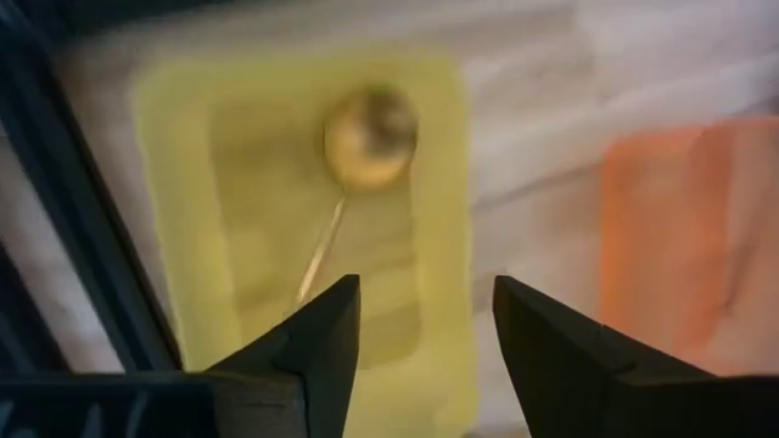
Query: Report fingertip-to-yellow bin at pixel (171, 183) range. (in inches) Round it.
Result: 6
